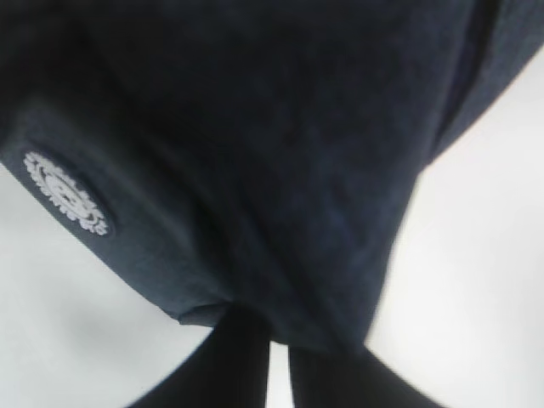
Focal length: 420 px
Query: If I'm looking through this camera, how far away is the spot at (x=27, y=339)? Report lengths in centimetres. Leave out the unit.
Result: 18
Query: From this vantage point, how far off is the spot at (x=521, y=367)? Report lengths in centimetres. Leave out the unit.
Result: 25
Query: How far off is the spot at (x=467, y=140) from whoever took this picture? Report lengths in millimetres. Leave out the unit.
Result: 252
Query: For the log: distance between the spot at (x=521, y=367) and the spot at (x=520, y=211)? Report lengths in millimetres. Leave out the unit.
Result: 92
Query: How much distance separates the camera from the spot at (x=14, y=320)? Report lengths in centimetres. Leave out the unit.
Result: 18
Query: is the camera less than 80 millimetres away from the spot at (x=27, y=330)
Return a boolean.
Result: False
